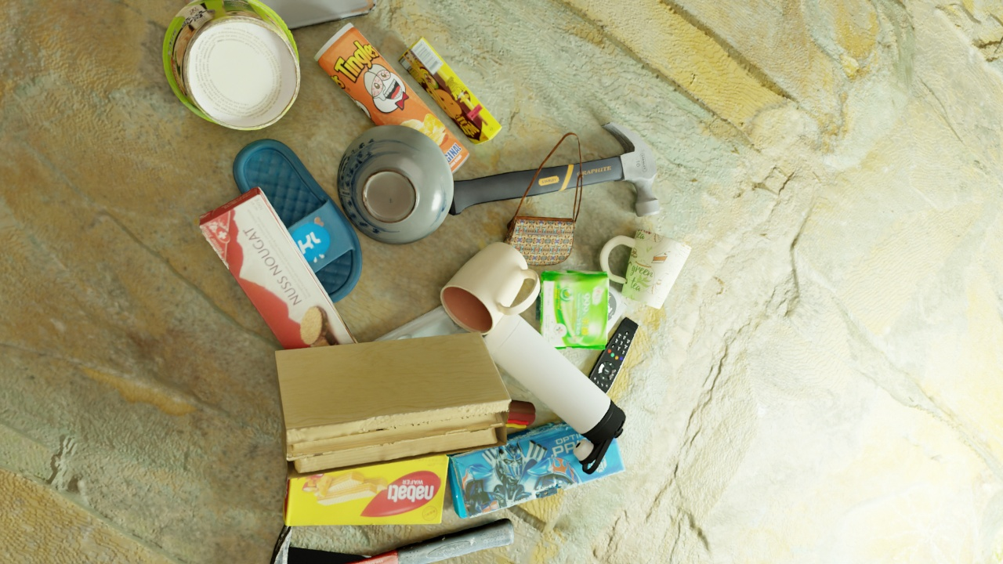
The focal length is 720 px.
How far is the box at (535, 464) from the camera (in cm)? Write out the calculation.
Opposite edges: (451, 492), (617, 440)
True span parallel to the image plane ≈ 23.9 cm
Apparent span = √((617 - 451)² + (492 - 440)²) = 174 px
Distance = focal length × true span / apparent span = 720 × 23.9 / 174 = 98.9 cm
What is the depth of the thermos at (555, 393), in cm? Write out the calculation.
Opposite edges: (501, 320), (607, 449)
True span parallel to the image plane ≈ 22.4 cm
Apparent span = √((607 - 501)² + (449 - 320)²) = 167 px
Distance = focal length × true span / apparent span = 720 × 22.4 / 167 = 96.6 cm
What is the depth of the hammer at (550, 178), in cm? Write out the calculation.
Opposite edges: (454, 182), (652, 183)
True span parallel to the image plane ≈ 27.3 cm
Apparent span = √((652 - 454)² + (183 - 182)²) = 198 px
Distance = focal length × true span / apparent span = 720 × 27.3 / 198 = 99.3 cm
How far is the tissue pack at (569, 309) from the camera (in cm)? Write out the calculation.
Opposite edges: (573, 270), (573, 347)
True span parallel to the image plane ≈ 10.7 cm
Apparent span = 347 - 270 = 77 px
Distance = focal length × true span / apparent span = 720 × 10.7 / 77 = 100.1 cm
